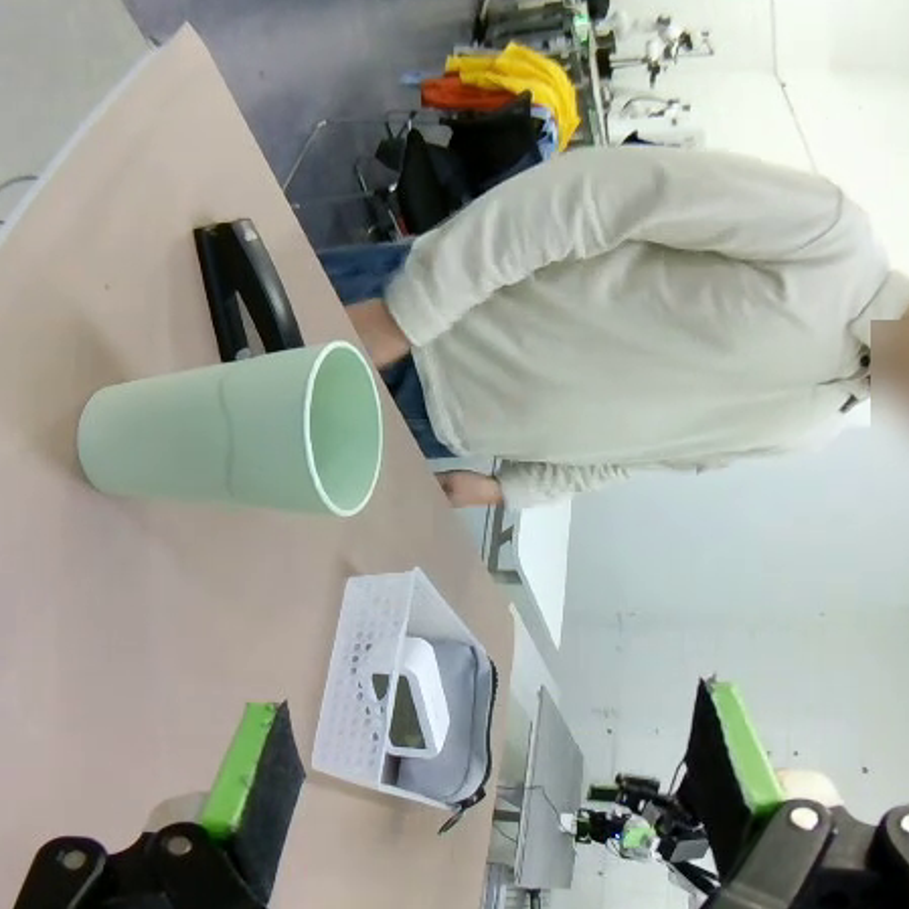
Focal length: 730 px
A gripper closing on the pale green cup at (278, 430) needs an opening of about 71 millimetres.
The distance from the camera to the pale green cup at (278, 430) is 326 millimetres.
